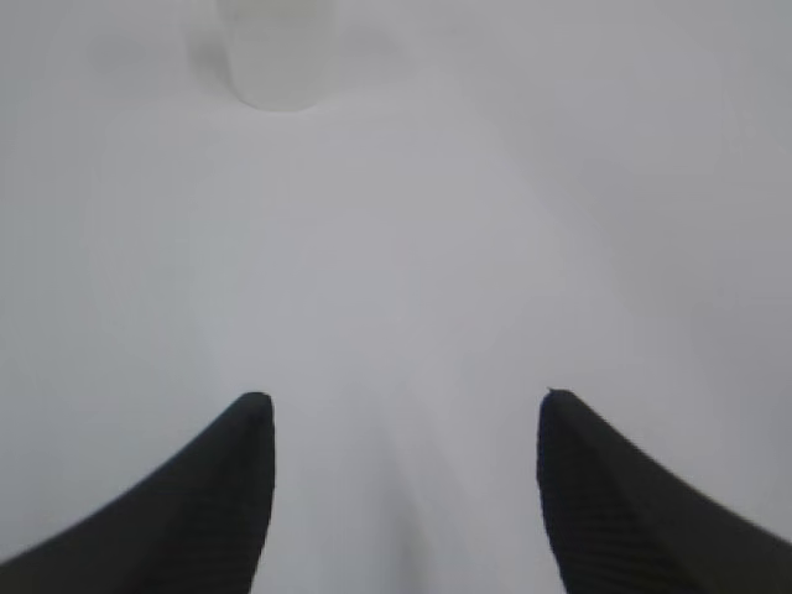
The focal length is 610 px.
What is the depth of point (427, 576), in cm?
17.6
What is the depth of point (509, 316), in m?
0.247
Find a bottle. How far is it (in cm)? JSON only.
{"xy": [279, 40], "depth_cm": 30.7}
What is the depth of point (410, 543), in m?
0.182
